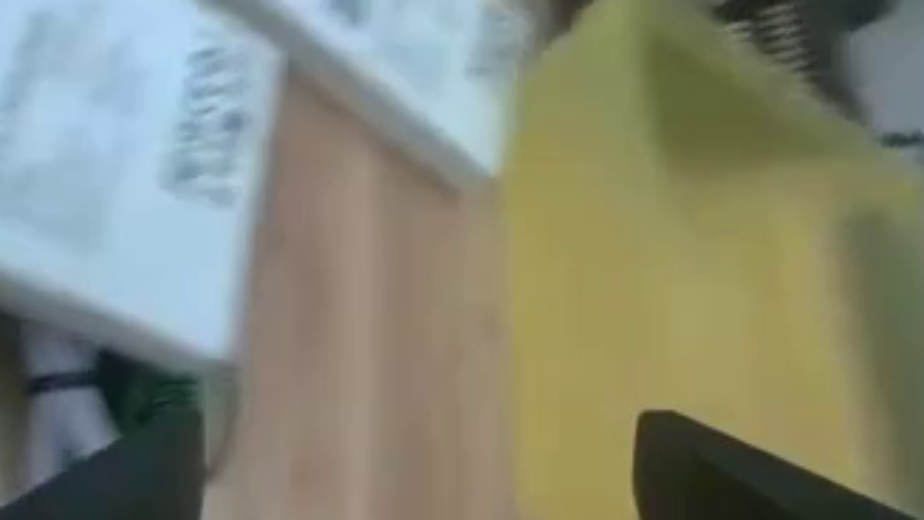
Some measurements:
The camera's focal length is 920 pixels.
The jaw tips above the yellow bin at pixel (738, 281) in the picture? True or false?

False.

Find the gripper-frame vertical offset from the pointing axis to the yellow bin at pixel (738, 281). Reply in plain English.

The up/down offset of the yellow bin at pixel (738, 281) from the tool axis, in the tool frame, is 3.7 inches down.

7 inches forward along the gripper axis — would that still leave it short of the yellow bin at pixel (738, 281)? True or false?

True.

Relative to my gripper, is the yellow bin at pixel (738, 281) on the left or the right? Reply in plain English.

The side of the gripper that the yellow bin at pixel (738, 281) is on is the right.

